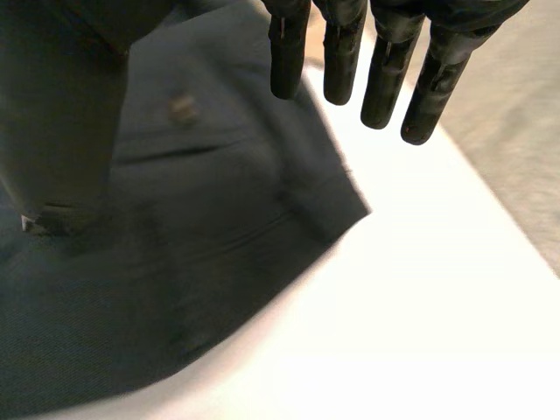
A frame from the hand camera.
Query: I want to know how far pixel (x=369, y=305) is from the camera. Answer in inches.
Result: 11.9
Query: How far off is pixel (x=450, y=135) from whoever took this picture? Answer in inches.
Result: 27.2
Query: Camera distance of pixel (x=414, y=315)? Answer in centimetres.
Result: 32.5
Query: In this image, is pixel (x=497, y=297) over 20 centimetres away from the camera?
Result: Yes.
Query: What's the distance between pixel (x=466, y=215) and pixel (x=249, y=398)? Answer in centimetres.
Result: 43.9
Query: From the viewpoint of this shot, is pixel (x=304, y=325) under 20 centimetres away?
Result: No.
